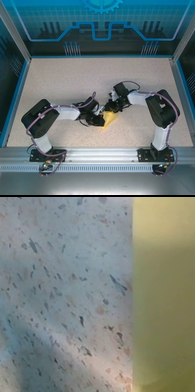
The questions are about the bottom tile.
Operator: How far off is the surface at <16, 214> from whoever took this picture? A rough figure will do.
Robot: Around 126 mm
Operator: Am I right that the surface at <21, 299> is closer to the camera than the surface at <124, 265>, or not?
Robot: No
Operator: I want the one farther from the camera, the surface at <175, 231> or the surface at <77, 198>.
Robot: The surface at <77, 198>
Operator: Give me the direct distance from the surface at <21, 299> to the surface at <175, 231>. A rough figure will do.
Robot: Around 88 mm
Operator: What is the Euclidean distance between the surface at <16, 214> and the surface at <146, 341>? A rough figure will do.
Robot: Around 64 mm
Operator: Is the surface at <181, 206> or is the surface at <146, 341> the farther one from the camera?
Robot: The surface at <146, 341>
